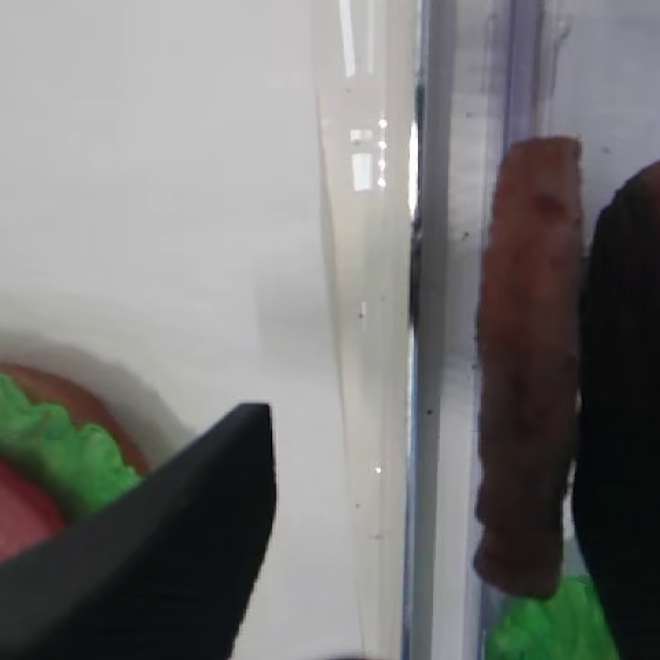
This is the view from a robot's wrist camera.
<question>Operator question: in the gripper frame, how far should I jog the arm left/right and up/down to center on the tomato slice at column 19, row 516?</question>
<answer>Move the gripper 104 mm left and 46 mm down.</answer>
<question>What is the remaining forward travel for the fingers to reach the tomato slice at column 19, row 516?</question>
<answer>38 mm along the approach axis.</answer>
